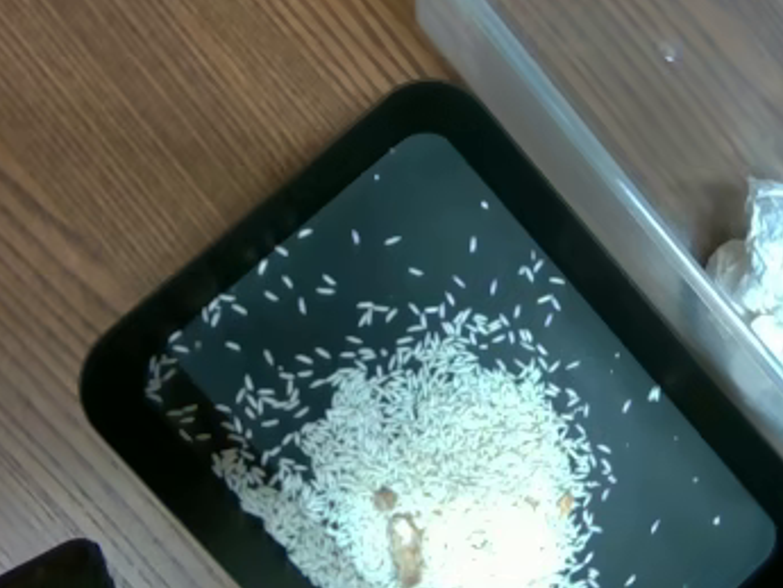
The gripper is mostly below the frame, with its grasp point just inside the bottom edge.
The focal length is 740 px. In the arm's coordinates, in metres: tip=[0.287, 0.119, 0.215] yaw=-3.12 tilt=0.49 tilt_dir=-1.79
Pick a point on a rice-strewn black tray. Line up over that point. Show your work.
Rice-strewn black tray: pixel (132, 375)
Where the gripper would land: (399, 412)
Gap right in the picture ≈ -0.109 m
Gap up in the picture ≈ 0.015 m
Picture right, in the arm's axes = (cos(yaw), sin(yaw)) = (cos(-3.12), sin(-3.12)) = (-1.000, -0.022)
Picture up, in the arm's axes = (-sin(yaw), cos(yaw)) = (0.022, -1.000)
Move = gap right * picture right + gap up * picture up = -0.109 * (-1.000, -0.022) + 0.015 * (0.022, -1.000) = (0.109, -0.013) m
New position = tip + move = (0.287, 0.119) + (0.109, -0.013) = (0.396, 0.106) m
Distance to move = sqrt(0.109^2 + (-0.013)^2) = 0.110 m
Lined up already (within 0.02 m)? 0.110 >= 0.02, so no
